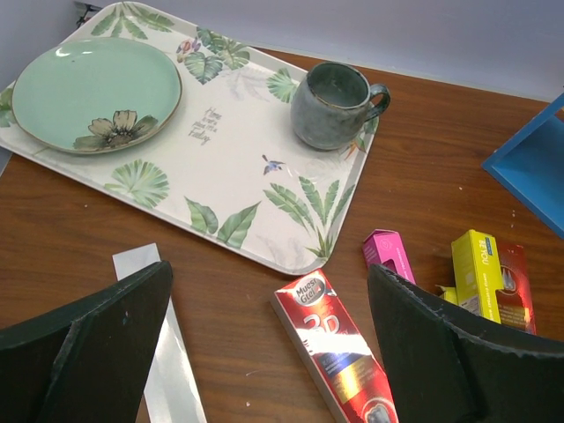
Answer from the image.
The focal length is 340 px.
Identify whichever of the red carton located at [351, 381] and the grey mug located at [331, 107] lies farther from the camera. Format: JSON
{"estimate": "grey mug"}
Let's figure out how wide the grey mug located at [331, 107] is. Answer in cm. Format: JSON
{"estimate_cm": 9.1}
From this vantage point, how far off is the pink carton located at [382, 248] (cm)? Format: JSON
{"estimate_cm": 38.4}
